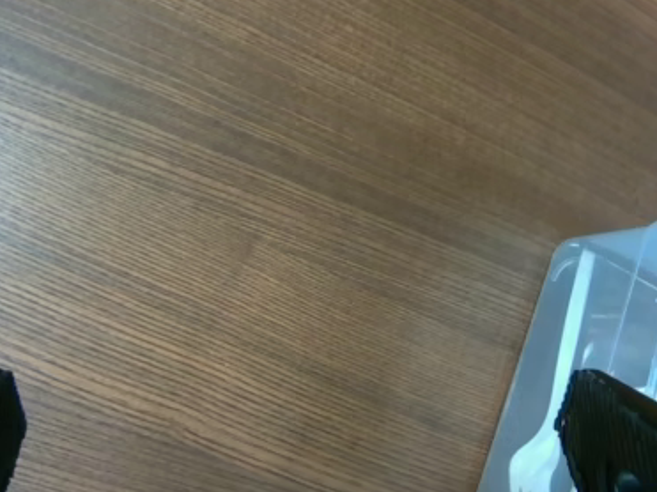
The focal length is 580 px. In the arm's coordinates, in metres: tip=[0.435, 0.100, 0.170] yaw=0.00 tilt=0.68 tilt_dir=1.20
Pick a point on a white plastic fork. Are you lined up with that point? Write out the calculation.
White plastic fork: pixel (533, 461)
Where the gripper would land, going straight down: (183, 330)
Gap right in the image ≈ 0.191 m
Gap up in the image ≈ -0.072 m
Image right, in the arm's axes = (cos(yaw), sin(yaw)) = (cos(0.00), sin(0.00)) = (1.000, 0.000)
Image up, in the arm's axes = (-sin(yaw), cos(yaw)) = (0.000, 1.000)
Move = gap right × image right + gap up × image up = 0.191 × (1.000, 0.000) + (-0.072) × (0.000, 1.000) = (0.191, -0.072) m
Target = tip + move = (0.435, 0.100) + (0.191, -0.072) = (0.626, 0.028) m
Length of the move = √(0.191² + (-0.072)²) = 0.204 m
Lined up (within 0.02 m)? 0.204 ≥ 0.02, so no
